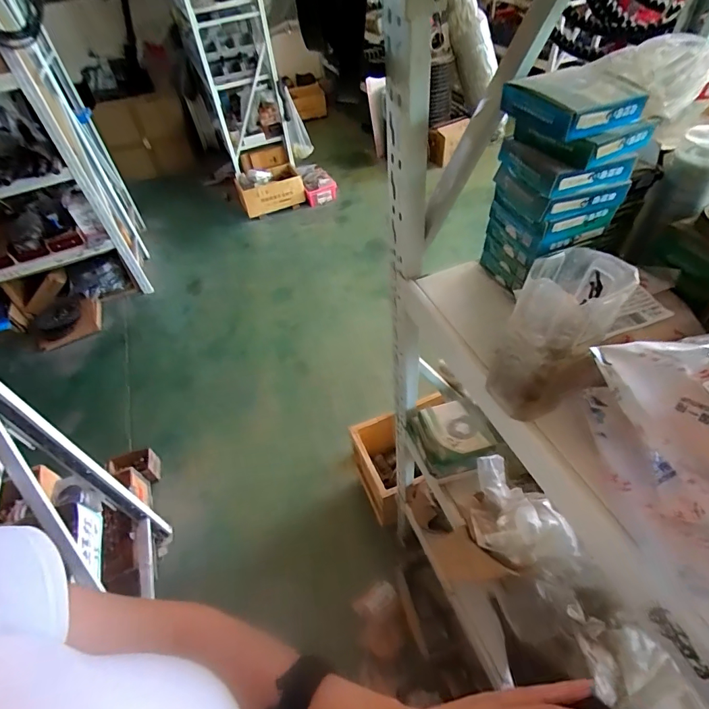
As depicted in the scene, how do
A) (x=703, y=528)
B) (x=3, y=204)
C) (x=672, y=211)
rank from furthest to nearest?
1. (x=3, y=204)
2. (x=672, y=211)
3. (x=703, y=528)

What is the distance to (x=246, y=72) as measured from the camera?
208.1 centimetres

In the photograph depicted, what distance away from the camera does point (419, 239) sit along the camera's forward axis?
530mm

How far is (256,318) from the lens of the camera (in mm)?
2161

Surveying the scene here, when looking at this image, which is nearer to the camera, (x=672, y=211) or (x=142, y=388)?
(x=672, y=211)

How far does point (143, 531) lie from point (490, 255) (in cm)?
129.2

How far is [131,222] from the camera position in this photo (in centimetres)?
232.1

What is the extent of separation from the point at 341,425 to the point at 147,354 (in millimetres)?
979

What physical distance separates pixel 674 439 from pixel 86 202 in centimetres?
212.8

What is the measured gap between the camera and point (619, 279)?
0.996 feet

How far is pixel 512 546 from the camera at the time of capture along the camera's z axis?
553 mm

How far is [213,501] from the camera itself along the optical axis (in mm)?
1533

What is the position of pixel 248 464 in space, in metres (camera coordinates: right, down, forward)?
(-0.416, 0.432, 1.636)

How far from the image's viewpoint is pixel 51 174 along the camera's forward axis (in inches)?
60.98

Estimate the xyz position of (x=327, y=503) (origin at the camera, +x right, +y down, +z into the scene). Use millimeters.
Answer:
(-97, 539, 1506)

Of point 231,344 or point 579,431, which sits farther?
point 231,344

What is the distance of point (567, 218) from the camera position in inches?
15.96

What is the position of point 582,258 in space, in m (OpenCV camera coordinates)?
(0.180, -0.076, 0.329)

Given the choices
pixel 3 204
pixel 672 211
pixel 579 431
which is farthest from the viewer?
pixel 3 204

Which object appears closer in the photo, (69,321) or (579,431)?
(579,431)

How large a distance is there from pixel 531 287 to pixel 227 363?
1.807 meters

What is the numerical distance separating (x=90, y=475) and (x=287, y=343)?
1.103 metres

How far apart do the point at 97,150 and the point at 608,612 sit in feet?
8.088
